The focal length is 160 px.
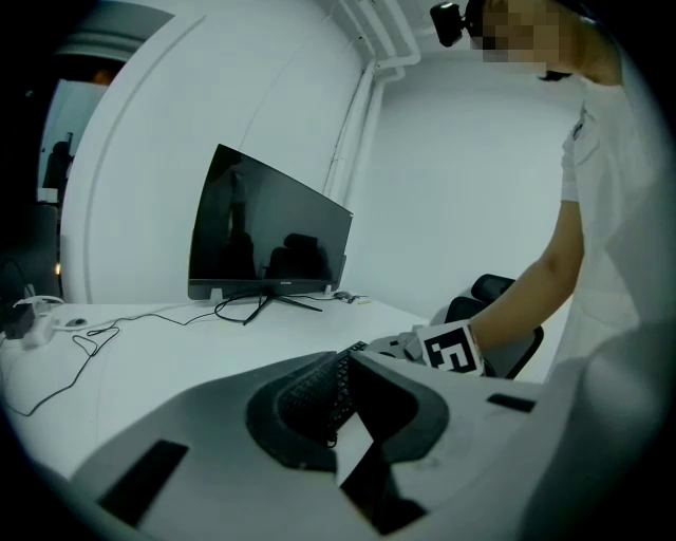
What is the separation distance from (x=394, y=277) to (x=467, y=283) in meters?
0.46

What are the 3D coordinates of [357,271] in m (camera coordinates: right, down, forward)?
(0.140, 0.004, 1.181)

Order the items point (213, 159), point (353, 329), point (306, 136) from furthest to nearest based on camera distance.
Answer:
point (306, 136), point (353, 329), point (213, 159)

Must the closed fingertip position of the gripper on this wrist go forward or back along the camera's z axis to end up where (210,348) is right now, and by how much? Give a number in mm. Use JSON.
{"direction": "forward", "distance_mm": 169}

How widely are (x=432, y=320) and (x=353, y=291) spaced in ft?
1.94

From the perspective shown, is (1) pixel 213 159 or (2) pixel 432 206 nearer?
(1) pixel 213 159

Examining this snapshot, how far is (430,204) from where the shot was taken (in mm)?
912

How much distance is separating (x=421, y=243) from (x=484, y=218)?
43.1cm

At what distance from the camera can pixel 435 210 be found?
897 mm

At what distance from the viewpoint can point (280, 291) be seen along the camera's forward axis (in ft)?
2.23

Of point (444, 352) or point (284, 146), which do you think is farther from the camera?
point (284, 146)

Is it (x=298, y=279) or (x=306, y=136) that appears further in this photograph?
(x=306, y=136)

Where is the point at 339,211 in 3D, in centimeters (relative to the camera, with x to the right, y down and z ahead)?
(0.3, -26.6, 69.6)

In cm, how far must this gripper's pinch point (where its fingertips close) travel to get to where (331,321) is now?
50.9

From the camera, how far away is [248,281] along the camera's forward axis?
1.487 feet

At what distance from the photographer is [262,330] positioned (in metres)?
0.42

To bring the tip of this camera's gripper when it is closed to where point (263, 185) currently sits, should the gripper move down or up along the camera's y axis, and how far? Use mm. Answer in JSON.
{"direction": "up", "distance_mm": 304}

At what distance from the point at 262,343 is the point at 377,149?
1461mm

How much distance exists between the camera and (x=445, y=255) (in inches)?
34.38

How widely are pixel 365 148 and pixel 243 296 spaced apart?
1.23 m

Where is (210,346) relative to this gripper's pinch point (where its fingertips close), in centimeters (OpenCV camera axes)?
(-29.9, 11.9, 17.4)

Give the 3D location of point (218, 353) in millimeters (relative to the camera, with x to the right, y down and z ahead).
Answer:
(-263, 181, 274)

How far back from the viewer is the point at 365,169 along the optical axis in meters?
1.06

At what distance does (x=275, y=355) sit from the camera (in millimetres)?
334

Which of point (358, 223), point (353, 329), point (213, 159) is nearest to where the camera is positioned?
point (213, 159)

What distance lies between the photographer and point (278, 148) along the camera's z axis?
0.60 metres

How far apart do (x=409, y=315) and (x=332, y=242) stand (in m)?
0.64
